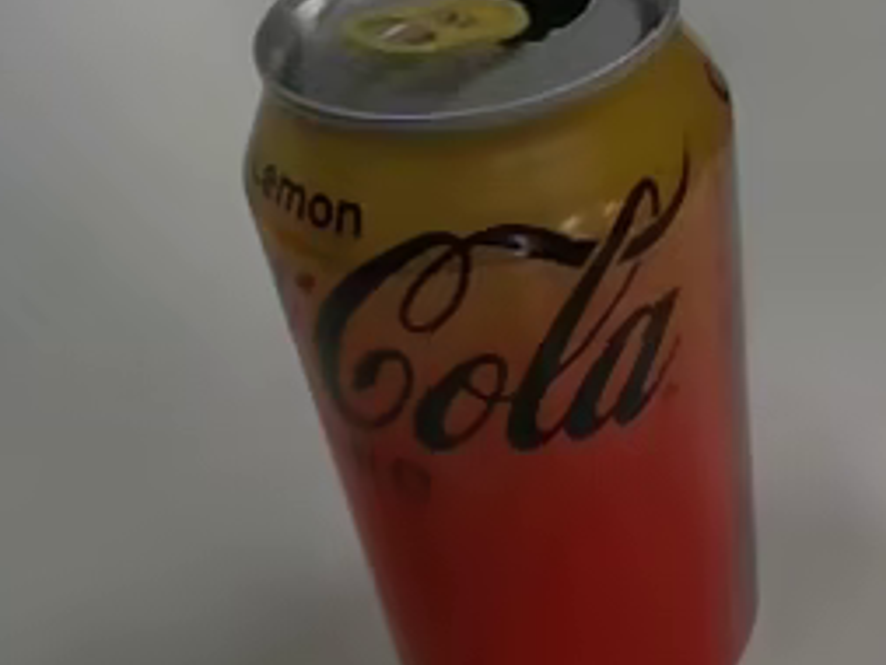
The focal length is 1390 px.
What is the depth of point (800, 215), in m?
0.341
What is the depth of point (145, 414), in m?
0.303
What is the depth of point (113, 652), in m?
0.250
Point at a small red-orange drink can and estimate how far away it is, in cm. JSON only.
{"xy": [502, 246], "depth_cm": 16.1}
